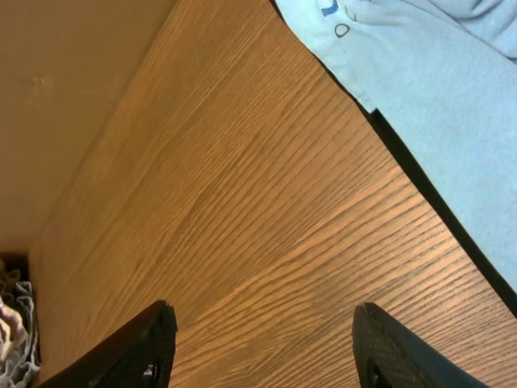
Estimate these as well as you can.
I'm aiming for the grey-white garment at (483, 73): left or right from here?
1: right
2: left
1
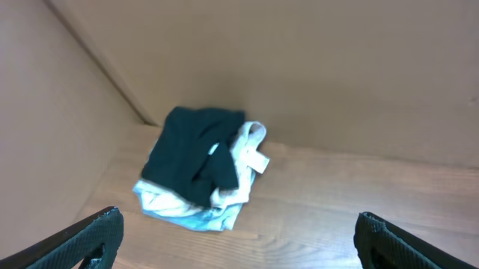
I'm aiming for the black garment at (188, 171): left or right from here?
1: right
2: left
2
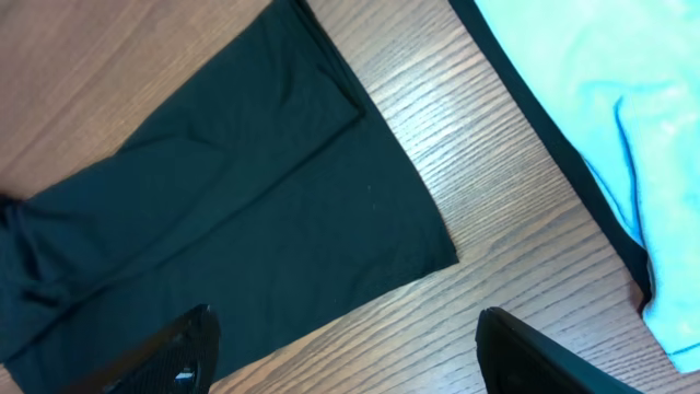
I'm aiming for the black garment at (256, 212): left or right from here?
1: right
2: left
2
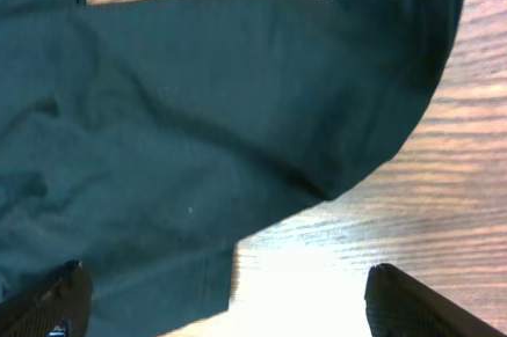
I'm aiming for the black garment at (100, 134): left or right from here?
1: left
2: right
1
